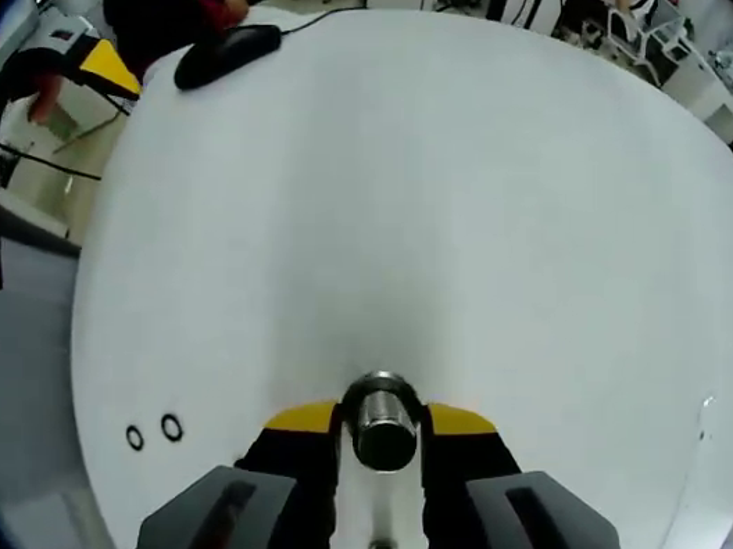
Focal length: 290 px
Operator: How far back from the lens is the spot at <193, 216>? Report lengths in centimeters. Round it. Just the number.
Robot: 16
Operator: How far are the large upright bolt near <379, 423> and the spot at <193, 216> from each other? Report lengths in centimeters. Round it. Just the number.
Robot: 17
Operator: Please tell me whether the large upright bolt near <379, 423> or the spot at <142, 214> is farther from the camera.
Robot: spot at <142, 214>
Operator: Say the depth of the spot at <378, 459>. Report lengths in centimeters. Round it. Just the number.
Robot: 7
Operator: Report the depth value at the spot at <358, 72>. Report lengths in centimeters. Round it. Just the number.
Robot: 19
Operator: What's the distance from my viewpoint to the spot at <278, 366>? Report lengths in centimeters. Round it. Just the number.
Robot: 14
